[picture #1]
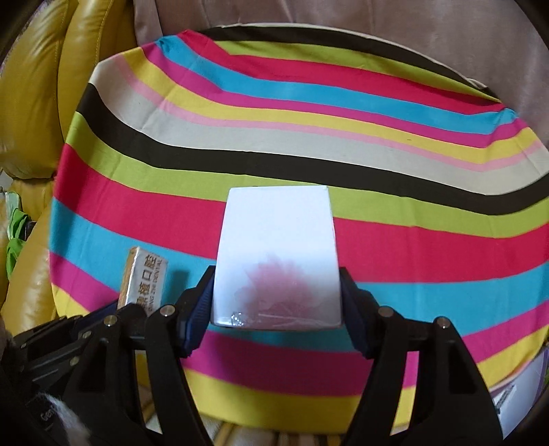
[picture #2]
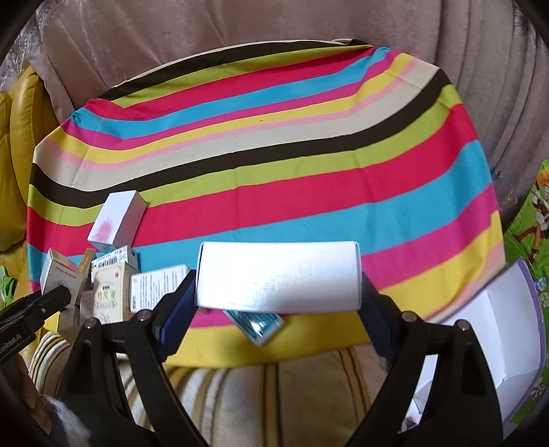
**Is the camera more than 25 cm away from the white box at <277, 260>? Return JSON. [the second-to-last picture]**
{"estimate": false}

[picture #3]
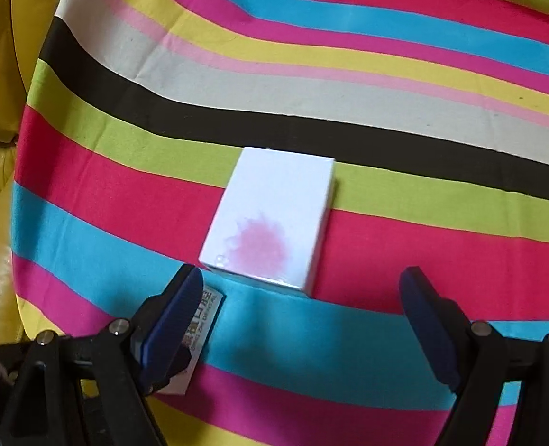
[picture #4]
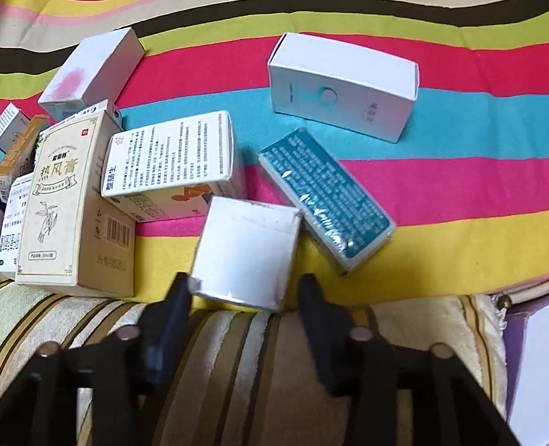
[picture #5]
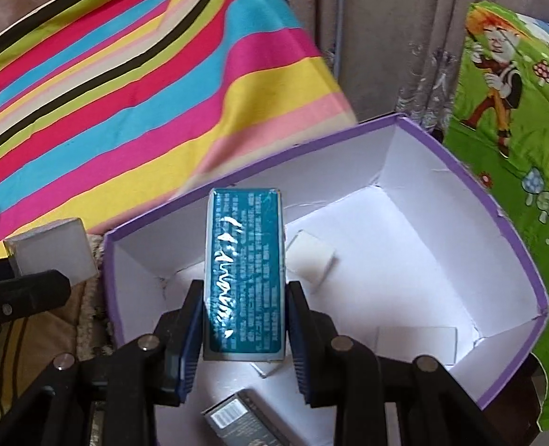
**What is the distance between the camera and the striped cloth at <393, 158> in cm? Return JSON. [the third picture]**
{"estimate_cm": 21.8}

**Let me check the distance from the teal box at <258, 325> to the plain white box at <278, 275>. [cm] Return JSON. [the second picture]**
{"estimate_cm": 8.3}

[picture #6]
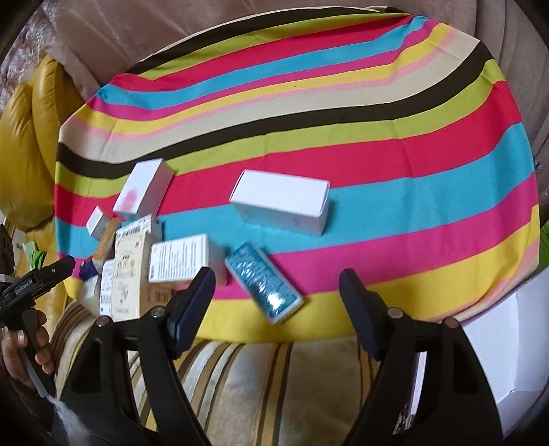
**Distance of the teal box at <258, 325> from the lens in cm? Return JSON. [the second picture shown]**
{"estimate_cm": 15.2}

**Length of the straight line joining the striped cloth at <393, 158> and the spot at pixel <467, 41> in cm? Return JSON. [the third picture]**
{"estimate_cm": 25.1}

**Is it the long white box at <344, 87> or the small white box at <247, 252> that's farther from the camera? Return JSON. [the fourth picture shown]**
{"estimate": "long white box"}

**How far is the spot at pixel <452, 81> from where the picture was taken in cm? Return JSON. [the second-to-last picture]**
{"estimate_cm": 72.1}

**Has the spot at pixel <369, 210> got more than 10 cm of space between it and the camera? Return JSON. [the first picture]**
{"estimate": true}

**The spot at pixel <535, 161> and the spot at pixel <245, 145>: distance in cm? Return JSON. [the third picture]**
{"estimate_cm": 28.1}

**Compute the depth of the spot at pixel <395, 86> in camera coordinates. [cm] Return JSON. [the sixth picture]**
{"estimate_cm": 28.0}

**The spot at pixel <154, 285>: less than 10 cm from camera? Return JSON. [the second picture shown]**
{"estimate": false}

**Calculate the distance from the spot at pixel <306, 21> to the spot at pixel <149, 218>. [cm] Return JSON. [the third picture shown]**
{"estimate_cm": 31.7}

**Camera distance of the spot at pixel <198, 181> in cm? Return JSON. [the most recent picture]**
{"estimate_cm": 26.9}

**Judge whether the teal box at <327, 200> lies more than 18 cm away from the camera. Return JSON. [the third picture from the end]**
{"estimate": false}

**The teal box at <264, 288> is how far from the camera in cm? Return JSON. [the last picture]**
{"estimate_cm": 15.6}

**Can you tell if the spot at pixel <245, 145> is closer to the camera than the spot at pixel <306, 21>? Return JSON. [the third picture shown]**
{"estimate": true}

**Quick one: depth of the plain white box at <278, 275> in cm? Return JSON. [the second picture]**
{"estimate_cm": 9.6}

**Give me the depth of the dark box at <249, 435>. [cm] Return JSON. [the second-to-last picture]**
{"estimate_cm": 18.9}

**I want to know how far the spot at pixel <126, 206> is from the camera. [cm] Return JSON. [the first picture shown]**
{"estimate_cm": 22.0}

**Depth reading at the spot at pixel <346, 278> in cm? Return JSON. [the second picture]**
{"estimate_cm": 9.2}

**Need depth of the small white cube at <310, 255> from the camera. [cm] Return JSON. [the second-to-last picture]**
{"estimate_cm": 26.5}

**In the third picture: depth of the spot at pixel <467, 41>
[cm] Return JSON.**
{"estimate_cm": 26.7}

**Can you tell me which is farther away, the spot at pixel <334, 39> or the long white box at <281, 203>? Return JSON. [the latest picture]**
{"estimate": "spot at pixel <334, 39>"}

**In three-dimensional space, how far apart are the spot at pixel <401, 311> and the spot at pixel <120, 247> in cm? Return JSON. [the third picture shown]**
{"estimate_cm": 22.1}

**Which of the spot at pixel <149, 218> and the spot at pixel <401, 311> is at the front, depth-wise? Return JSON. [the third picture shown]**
{"estimate": "spot at pixel <401, 311>"}

